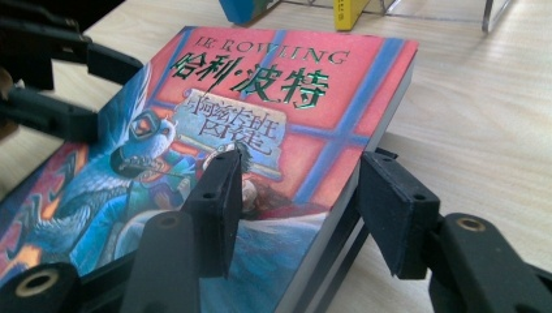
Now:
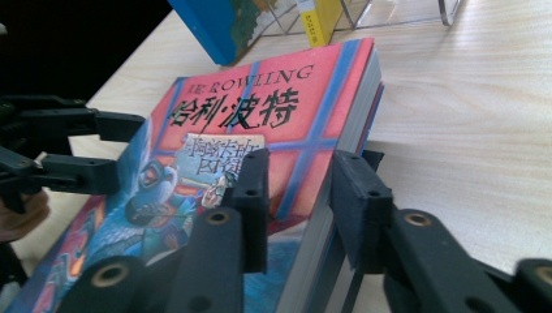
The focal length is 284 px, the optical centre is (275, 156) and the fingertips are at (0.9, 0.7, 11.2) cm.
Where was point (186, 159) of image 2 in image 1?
[188, 116]
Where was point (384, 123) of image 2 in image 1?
[397, 122]
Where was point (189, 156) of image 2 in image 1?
[191, 113]
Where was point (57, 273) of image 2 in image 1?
[27, 213]
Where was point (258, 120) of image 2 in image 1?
[279, 95]
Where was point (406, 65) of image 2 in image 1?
[432, 66]
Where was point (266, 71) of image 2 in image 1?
[292, 43]
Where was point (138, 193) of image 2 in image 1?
[128, 143]
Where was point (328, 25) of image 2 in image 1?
[358, 5]
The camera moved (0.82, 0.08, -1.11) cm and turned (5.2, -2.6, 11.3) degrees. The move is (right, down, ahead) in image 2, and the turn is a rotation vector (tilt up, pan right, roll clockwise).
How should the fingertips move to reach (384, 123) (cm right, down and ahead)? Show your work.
In image 1: (397, 122)
Lens distortion: small
Corrected for the turn = (397, 122) rotated by (-5.2, 2.6, -11.3) degrees = (404, 123)
Disparity in x = 404 - 384 = 20 px
Pixels from centre = 404 - 275 = 129 px
Depth = (focal length · move right - pixels from centre · move ahead) / disparity = (284 · 0.82 - 129 · (-1.11)) / 20 = (232.88 - (-143.19)) / 20 = 376.07 / 20 = 18.8 cm
Right of the camera = (x - centre x) · depth / focal length = (384 - 275) · 18.8 / 284 = 7.2 cm
Down from the camera = (y - centre y) · depth / focal length = (123 - 156) · 18.8 / 284 = -2.2 cm
From the fingertips = (right, down, depth) - fingertips = (7.2, -2.2, 18.8) - (0.9, 0.7, 11.2) = (6.3, -2.9, 7.6) cm
Between the fingers? no
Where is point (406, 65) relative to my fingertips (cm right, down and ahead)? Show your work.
In image 1: (432, 66)
Lens distortion: small
Corrected for the turn = (432, 66) rotated by (-5.2, 2.6, -11.3) degrees = (426, 62)
Disparity in x = 426 - 406 = 20 px
Pixels from centre = 426 - 275 = 151 px
Depth = (focal length · move right - pixels from centre · move ahead) / disparity = (284 · 0.82 - 151 · (-1.11)) / 20 = (232.88 - (-167.61)) / 20 = 400.49 / 20 = 20.0 cm
Right of the camera = (x - centre x) · depth / focal length = (406 - 275) · 20.0 / 284 = 9.2 cm
Down from the camera = (y - centre y) · depth / focal length = (65 - 156) · 20.0 / 284 = -6.4 cm
From the fingertips = (right, down, depth) - fingertips = (9.2, -6.4, 20.0) - (0.9, 0.7, 11.2) = (8.3, -7.1, 8.8) cm
Between the fingers? no
